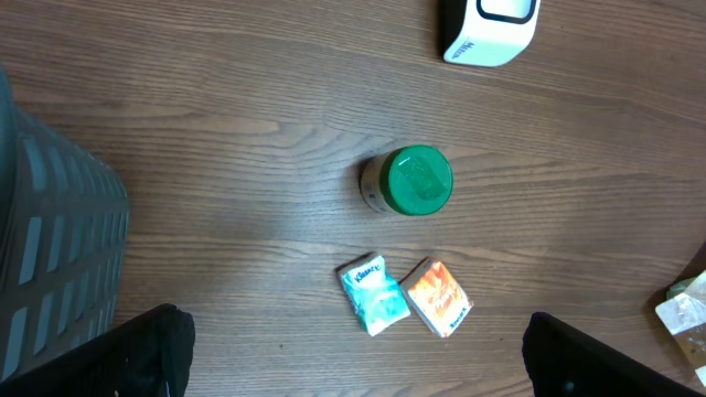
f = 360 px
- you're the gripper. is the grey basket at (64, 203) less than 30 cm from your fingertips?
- yes
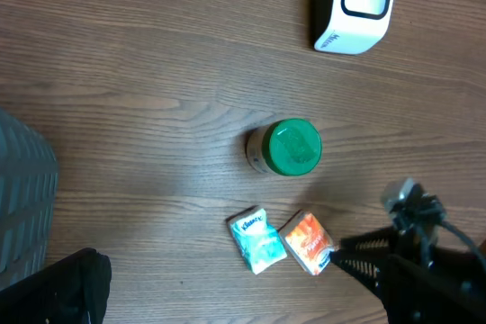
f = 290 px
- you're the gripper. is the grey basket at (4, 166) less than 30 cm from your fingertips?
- yes
